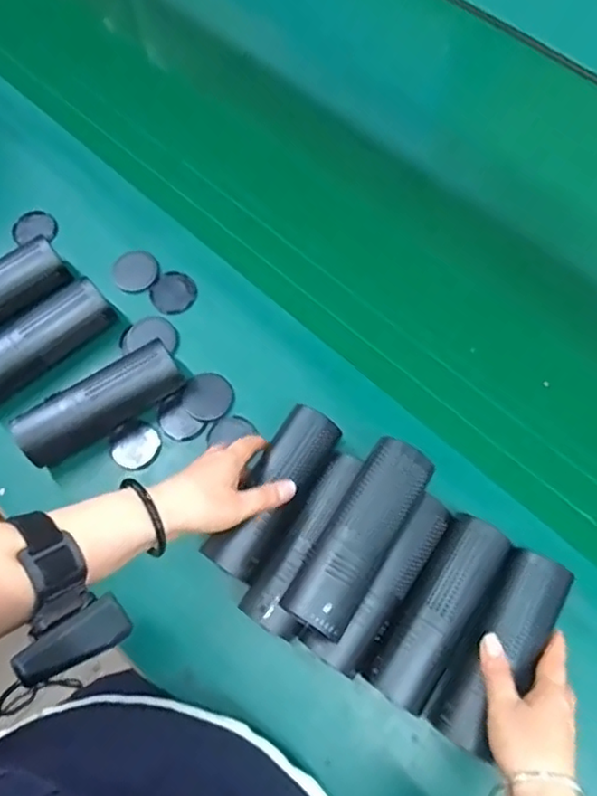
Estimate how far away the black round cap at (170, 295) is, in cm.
67.6
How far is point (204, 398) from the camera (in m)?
0.62
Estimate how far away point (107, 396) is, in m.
0.58
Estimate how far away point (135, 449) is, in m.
0.61
